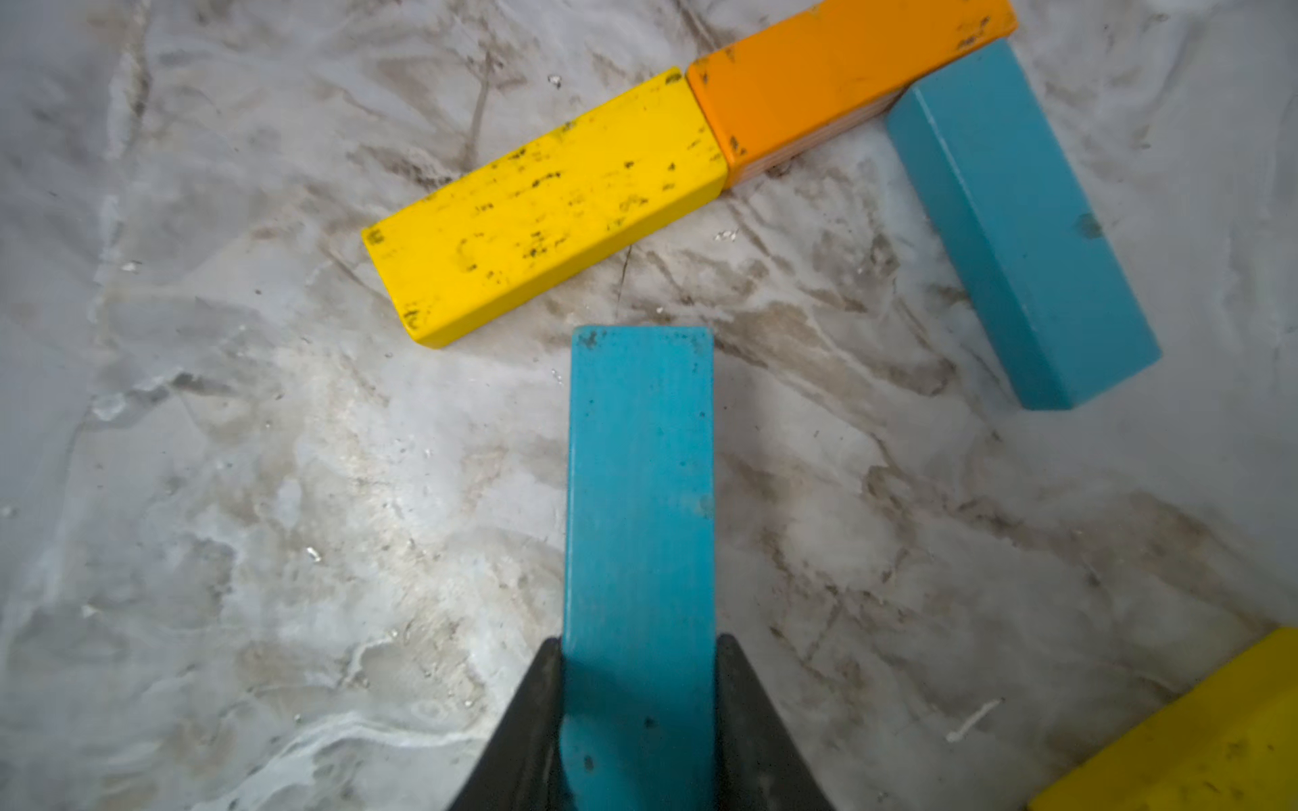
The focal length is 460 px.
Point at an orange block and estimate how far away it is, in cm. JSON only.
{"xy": [818, 71], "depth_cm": 11.8}
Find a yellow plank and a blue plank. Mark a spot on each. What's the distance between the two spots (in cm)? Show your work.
Yellow plank: at (629, 167), depth: about 11.5 cm
Blue plank: at (637, 736), depth: about 8.2 cm
Difference across the image: about 11.2 cm
Depth difference = 11.5 - 8.2 = 3.3 cm
Distance = sqrt(difference across the image^2 + depth difference^2) = sqrt(11.2^2 + 3.3^2) = 11.7 cm
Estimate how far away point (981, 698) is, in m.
0.127
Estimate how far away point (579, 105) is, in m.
0.130
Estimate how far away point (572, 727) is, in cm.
8.2
